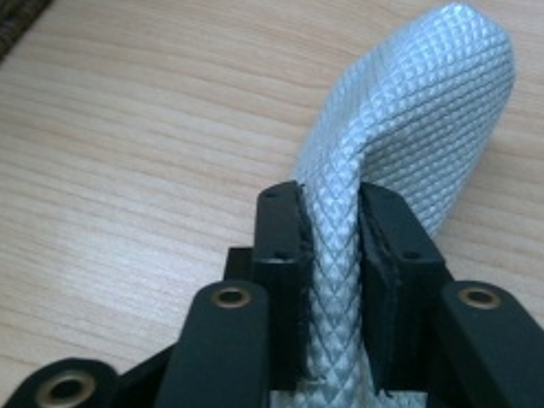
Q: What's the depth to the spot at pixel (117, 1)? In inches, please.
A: Approximately 8 inches.
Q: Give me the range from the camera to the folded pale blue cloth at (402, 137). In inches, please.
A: Approximately 4 inches.
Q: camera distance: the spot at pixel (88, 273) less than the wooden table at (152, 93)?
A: Yep.
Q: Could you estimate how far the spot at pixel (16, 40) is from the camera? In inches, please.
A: Approximately 8 inches.
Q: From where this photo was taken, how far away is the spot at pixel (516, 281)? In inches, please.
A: Approximately 6 inches.
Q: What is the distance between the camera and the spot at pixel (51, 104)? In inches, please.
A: Approximately 7 inches.
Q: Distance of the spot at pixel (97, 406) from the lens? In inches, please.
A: Approximately 2 inches.
